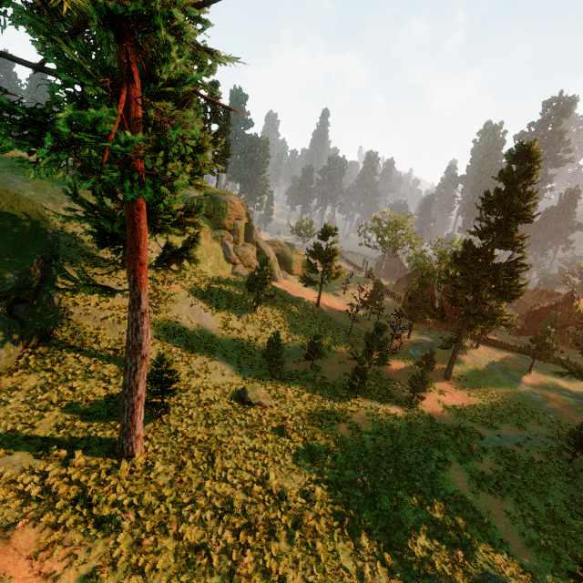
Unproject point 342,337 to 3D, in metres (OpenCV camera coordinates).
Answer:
(6.40, 5.72, 36.25)

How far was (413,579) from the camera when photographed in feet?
35.1

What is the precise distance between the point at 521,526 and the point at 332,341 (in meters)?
21.0

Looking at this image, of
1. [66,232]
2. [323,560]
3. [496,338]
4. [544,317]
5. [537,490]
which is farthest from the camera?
[544,317]

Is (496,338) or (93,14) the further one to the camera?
(496,338)

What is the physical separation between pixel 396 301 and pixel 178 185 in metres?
55.6

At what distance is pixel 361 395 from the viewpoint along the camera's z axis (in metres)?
25.1

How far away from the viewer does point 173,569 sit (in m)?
8.17

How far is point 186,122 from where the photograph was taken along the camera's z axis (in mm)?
7422

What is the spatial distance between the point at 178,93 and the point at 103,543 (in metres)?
15.6

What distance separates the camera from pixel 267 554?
30.8ft

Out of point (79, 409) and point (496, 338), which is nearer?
point (79, 409)

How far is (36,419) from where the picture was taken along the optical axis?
11828 mm

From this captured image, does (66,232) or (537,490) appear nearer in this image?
(537,490)

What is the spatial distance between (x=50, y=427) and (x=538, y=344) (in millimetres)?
46110

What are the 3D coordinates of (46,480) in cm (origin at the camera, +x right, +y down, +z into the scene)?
(-786, 605, 933)

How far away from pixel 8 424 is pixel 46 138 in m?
13.0

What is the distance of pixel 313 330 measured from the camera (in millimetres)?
34344

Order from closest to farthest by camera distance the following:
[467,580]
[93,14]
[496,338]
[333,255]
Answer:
[93,14] → [467,580] → [333,255] → [496,338]

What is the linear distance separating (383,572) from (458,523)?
22.7ft

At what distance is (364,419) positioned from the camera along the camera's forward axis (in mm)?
20766

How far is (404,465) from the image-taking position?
17594mm

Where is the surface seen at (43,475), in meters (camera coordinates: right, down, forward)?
(-8.10, 6.02, 9.51)
